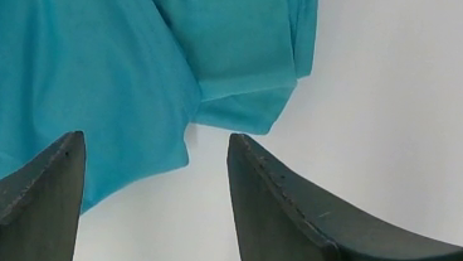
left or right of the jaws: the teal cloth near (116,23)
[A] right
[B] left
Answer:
B
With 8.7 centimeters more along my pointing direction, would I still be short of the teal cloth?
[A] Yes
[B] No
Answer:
A
